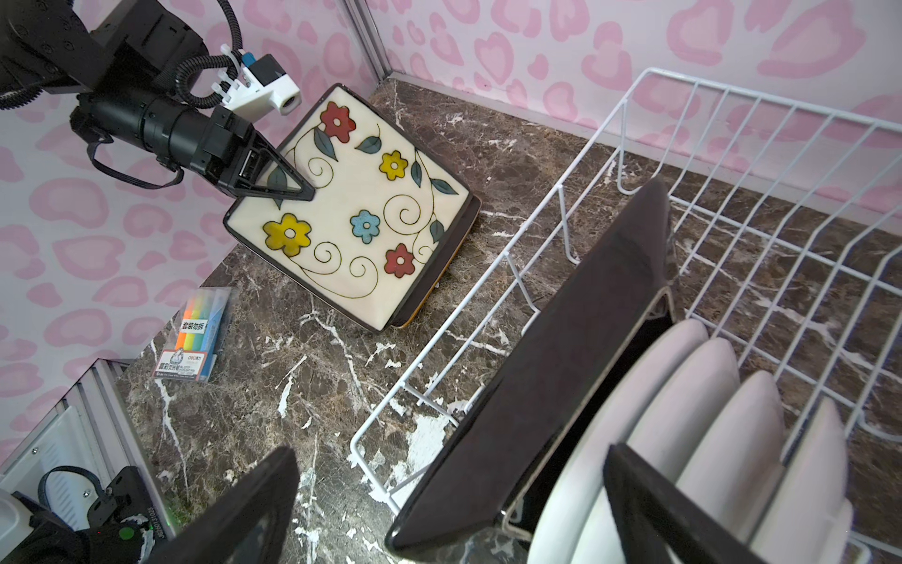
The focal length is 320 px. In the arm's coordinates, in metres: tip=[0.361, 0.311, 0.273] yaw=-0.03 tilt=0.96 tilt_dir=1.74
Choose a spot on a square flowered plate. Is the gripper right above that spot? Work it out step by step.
Square flowered plate: at (368, 243)
Where the gripper would land: (475, 459)
Gap right in the picture ≈ -0.148 m
Gap up in the picture ≈ 0.216 m
Picture right, in the arm's axes = (cos(yaw), sin(yaw)) = (cos(-0.03), sin(-0.03)) = (1.000, -0.030)
Picture up, in the arm's axes = (-sin(yaw), cos(yaw)) = (0.030, 1.000)
Move = gap right × picture right + gap up × picture up = -0.148 × (1.000, -0.030) + 0.216 × (0.030, 1.000) = (-0.142, 0.220) m
Target = tip + move = (0.361, 0.311) + (-0.142, 0.220) = (0.219, 0.531) m
Length of the move = √((-0.142)² + 0.220²) = 0.262 m
Lined up (within 0.02 m)? 0.262 ≥ 0.02, so no
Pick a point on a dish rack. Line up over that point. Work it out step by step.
Dish rack: at (759, 218)
Where the gripper would land: (475, 459)
Gap right in the picture ≈ 0.292 m
Gap up in the picture ≈ 0.219 m
Picture right, in the arm's axes = (cos(yaw), sin(yaw)) = (cos(-0.03), sin(-0.03)) = (1.000, -0.030)
Picture up, in the arm's axes = (-sin(yaw), cos(yaw)) = (0.030, 1.000)
Move = gap right × picture right + gap up × picture up = 0.292 × (1.000, -0.030) + 0.219 × (0.030, 1.000) = (0.299, 0.210) m
Target = tip + move = (0.361, 0.311) + (0.299, 0.210) = (0.660, 0.521) m
Length of the move = √(0.299² + 0.210²) = 0.365 m
Lined up before moving (within 0.02 m)? 0.365 ≥ 0.02, so no
